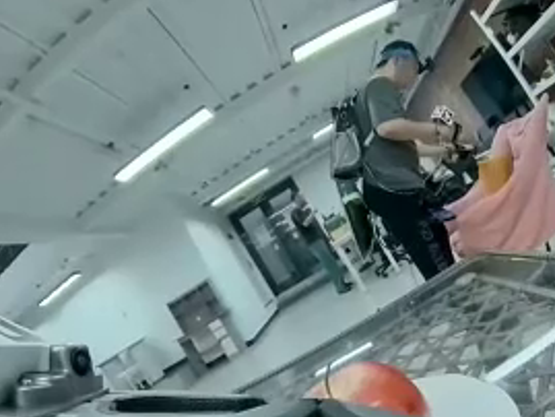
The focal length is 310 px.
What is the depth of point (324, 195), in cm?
506.8
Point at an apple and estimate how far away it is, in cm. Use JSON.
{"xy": [372, 385], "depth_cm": 14.8}
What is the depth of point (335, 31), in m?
2.686
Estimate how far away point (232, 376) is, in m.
3.557
